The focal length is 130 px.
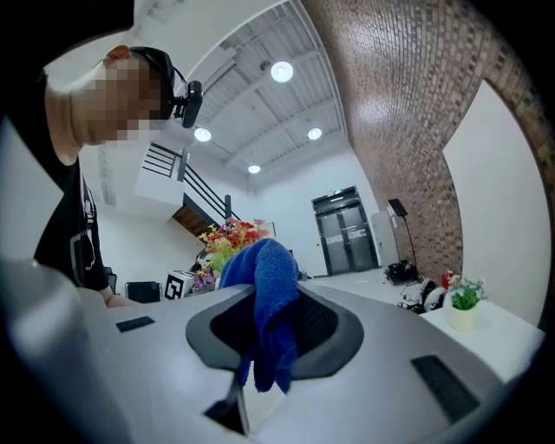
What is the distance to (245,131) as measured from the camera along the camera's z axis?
477.1cm

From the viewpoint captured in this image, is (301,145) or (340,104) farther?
(301,145)

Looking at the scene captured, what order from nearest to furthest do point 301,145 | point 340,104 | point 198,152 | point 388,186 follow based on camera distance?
point 388,186 < point 340,104 < point 198,152 < point 301,145

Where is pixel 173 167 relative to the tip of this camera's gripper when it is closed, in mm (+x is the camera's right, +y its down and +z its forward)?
(-2798, -1447, 2749)

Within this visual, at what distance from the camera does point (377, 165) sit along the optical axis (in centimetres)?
291.1

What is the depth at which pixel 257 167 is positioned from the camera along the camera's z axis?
18.303 feet

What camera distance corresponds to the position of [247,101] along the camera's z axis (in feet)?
11.702

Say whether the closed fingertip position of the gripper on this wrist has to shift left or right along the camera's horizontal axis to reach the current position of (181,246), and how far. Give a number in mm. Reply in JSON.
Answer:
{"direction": "left", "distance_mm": 3066}

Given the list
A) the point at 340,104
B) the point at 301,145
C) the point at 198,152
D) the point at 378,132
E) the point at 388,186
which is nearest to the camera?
the point at 378,132

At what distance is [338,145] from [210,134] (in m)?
5.286

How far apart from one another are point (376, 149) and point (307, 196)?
334.5cm

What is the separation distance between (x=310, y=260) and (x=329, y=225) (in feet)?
5.251

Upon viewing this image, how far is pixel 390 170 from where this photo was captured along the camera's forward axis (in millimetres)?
2262

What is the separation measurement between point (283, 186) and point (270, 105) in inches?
138.82

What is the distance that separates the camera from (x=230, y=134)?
4753 mm

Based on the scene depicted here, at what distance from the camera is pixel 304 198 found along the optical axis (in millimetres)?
5662

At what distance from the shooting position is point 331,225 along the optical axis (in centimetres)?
506.3

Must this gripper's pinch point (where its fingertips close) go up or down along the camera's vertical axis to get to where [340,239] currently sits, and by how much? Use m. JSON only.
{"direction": "down", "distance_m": 0.750}

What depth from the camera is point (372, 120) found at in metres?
2.077

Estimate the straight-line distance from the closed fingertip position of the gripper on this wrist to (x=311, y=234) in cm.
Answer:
541.3

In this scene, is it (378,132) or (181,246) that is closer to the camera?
(378,132)

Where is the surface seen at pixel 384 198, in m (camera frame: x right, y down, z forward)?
(3.143, -0.624, 3.199)

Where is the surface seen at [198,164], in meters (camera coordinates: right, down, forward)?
(-3.259, -2.256, 4.652)

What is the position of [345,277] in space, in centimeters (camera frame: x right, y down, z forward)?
(238.1, 206.1, 407.3)

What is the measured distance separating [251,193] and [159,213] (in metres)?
4.878

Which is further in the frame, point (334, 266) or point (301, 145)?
point (301, 145)

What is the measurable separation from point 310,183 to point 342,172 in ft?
4.895
